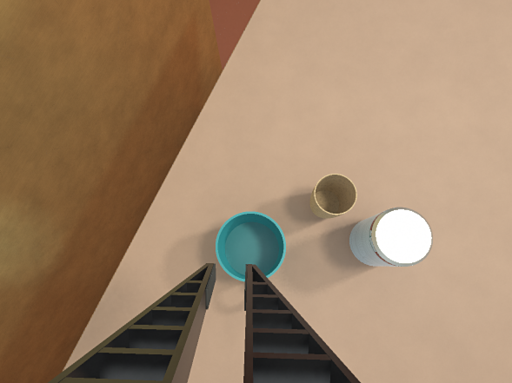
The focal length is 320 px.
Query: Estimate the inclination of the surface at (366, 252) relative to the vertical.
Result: approx. 0°
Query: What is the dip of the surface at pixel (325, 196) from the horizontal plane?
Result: approx. 0°
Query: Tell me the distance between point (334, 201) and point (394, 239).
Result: approx. 5 inches
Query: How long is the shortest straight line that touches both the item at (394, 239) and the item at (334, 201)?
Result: approx. 1 inch
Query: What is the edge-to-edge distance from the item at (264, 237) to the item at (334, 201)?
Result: approx. 2 inches
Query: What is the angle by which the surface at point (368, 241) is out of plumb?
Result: approx. 1°
